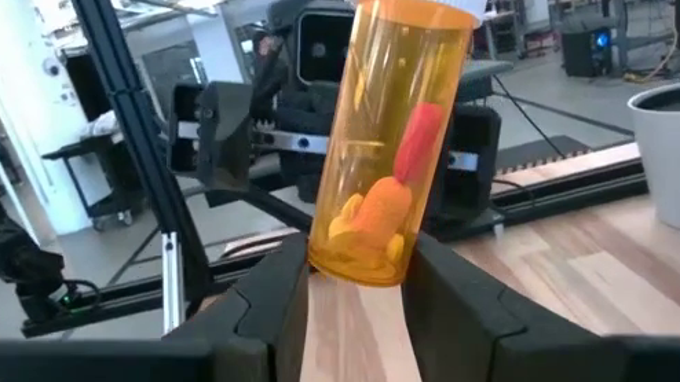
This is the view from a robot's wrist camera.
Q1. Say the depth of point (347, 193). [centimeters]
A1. 9.1cm

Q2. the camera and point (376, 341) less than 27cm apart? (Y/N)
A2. N

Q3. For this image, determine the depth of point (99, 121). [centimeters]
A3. 380.2cm

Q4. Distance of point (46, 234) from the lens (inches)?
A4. 154.7in

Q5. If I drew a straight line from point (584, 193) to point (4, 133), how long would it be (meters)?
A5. 4.941m

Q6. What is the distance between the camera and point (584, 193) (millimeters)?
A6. 613mm

